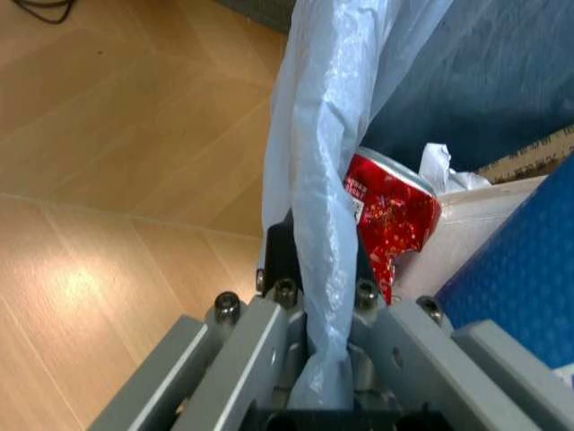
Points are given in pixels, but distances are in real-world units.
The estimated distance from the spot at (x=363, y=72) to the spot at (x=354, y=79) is 0.5cm.
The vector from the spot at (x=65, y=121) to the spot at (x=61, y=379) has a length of 47.9cm.
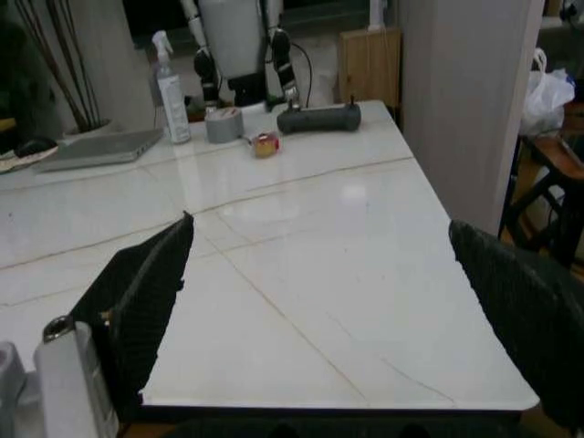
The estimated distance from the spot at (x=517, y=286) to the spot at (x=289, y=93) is 104.9cm.
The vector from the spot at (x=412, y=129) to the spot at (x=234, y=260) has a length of 103.1cm.
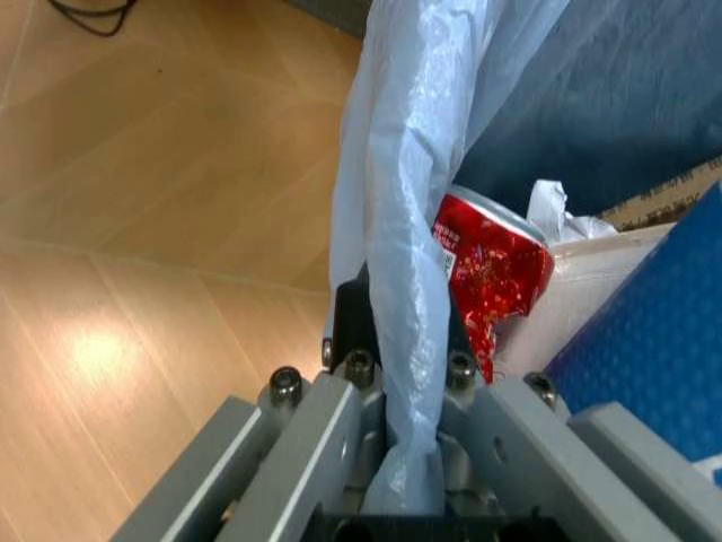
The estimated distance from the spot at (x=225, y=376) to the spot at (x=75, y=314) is 29.3cm.
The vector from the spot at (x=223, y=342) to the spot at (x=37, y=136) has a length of 48.4cm.
